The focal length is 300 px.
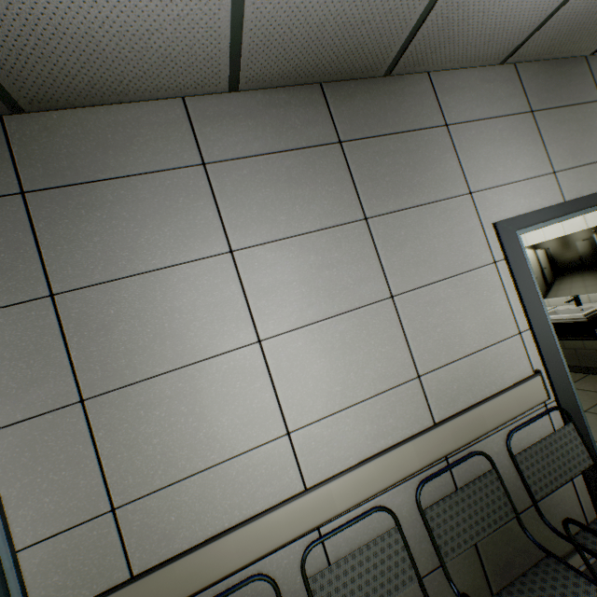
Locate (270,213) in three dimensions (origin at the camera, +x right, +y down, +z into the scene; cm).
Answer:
(-16, -47, 163)

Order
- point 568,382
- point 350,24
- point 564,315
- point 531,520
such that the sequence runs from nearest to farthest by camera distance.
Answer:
point 350,24 → point 531,520 → point 568,382 → point 564,315

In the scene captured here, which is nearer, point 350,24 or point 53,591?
point 53,591

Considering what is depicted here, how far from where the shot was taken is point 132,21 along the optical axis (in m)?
1.15

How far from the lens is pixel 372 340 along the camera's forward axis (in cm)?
169

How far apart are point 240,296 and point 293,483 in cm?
98

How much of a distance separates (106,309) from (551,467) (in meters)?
2.60

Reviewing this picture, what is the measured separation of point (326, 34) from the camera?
1.47 metres

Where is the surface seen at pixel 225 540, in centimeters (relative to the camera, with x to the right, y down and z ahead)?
(-33, 109, 134)

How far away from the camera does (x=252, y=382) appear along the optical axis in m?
1.50

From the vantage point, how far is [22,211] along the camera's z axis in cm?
134

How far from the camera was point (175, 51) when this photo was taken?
1318mm

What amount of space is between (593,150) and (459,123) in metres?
1.27

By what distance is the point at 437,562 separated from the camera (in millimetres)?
1624

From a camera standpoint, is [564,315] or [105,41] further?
[564,315]

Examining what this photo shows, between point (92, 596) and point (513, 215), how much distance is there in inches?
121

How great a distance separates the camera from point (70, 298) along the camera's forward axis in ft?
4.42

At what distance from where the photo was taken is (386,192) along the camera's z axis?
1.83 metres

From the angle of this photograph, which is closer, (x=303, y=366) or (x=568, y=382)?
(x=303, y=366)

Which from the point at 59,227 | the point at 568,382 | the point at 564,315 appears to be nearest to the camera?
the point at 59,227

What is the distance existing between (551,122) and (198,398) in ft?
10.3

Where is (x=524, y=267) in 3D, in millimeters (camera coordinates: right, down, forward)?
(1519, -210, 2004)

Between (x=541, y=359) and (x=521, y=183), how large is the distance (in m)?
1.23
